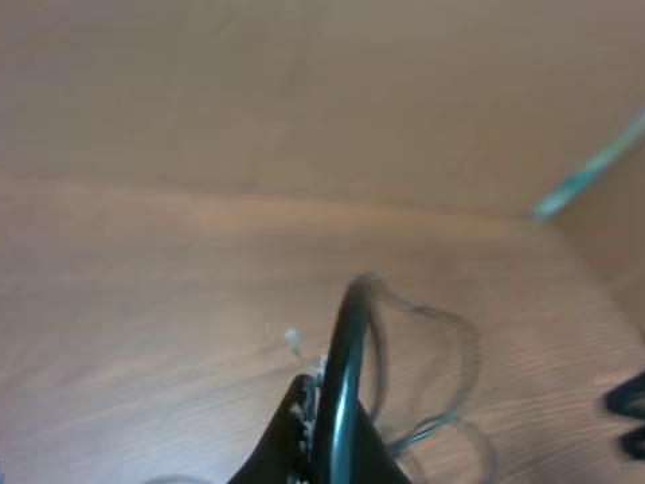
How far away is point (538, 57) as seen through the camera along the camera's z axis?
631mm

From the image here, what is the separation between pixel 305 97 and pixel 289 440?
0.54 m

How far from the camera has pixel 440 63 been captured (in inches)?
23.07

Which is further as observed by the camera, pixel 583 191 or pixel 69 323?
pixel 583 191

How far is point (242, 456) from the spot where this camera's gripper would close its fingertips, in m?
0.36

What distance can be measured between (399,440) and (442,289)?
0.27 m

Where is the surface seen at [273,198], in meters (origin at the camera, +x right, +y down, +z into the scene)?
(-0.074, -0.066, 0.666)

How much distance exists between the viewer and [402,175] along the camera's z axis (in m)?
0.74

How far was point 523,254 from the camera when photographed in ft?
2.85

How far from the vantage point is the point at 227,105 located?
538 mm

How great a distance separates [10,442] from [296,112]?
45.6 centimetres

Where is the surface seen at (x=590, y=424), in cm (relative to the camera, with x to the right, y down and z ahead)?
(39.4, 26.7, 62.9)

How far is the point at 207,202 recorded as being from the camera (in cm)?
60.3

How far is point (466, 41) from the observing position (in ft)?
1.87

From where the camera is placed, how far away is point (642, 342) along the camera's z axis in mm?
840

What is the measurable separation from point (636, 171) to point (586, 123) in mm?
180

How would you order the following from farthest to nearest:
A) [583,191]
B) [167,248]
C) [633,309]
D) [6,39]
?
[583,191]
[633,309]
[167,248]
[6,39]

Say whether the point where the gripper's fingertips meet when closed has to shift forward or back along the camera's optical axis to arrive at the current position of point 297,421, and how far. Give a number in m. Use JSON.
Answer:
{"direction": "back", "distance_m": 0.024}

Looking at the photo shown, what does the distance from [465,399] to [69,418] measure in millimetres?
447

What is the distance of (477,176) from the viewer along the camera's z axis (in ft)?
2.67

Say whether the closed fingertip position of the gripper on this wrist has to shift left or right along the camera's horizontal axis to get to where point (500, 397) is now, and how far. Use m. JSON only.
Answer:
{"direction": "right", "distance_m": 0.243}

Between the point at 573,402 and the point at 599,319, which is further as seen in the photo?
the point at 599,319

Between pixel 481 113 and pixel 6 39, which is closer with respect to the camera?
pixel 6 39

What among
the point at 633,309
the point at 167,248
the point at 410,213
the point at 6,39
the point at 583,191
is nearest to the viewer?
the point at 6,39

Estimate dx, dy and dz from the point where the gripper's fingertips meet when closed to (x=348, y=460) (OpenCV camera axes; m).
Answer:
(0.003, -0.004, -0.035)

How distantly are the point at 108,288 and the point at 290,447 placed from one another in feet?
1.49

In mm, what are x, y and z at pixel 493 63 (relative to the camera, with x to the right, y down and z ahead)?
(244, -253, 614)
